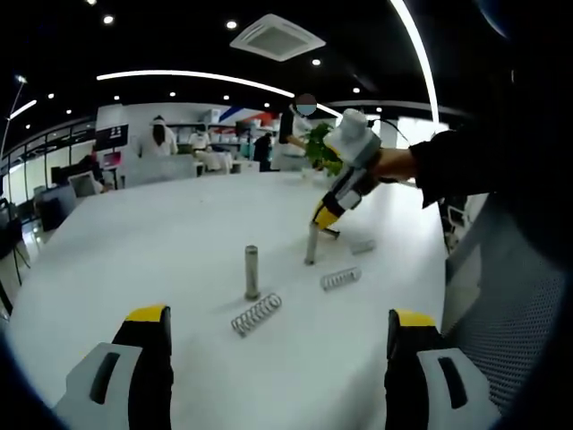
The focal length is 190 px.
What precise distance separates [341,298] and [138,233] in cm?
37.1

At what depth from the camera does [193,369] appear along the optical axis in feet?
0.32

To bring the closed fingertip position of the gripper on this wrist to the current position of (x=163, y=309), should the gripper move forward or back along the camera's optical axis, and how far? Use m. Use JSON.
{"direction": "back", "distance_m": 0.033}

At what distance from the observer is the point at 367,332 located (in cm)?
14.3

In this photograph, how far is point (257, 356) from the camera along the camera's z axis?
119 millimetres

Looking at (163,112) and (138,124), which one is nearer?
(138,124)

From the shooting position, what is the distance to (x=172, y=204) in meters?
0.49

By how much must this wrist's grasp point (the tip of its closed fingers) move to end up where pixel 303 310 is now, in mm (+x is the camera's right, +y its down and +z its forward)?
(15, 29, 58)

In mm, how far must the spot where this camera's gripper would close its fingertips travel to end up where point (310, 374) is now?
57

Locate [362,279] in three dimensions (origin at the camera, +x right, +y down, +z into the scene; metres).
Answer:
(0.100, 0.075, 0.224)

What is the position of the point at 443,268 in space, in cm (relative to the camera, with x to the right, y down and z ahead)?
(27.8, 8.2, 24.0)

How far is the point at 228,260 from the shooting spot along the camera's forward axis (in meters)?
0.25

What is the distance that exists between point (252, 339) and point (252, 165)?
3377mm

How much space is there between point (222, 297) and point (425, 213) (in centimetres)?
76.3

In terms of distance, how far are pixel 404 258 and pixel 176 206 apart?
559 mm

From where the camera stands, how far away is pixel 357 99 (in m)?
4.07

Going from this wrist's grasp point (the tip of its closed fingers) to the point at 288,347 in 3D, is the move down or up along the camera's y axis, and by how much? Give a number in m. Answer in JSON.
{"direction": "down", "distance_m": 0.043}

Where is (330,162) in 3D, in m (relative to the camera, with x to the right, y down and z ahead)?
(0.218, -0.284, 0.863)

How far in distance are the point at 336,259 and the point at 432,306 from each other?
0.16 metres

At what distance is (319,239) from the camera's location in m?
0.33

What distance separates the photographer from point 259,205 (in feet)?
1.73

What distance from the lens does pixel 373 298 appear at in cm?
18.8

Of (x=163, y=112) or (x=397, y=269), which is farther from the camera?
(x=163, y=112)

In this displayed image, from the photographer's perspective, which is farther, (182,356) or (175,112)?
(175,112)

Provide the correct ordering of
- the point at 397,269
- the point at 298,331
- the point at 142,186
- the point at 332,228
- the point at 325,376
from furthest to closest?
the point at 142,186 > the point at 332,228 > the point at 397,269 > the point at 298,331 > the point at 325,376

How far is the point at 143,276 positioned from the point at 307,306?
0.665 ft

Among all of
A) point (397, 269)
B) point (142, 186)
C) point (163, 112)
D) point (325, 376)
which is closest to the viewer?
point (325, 376)
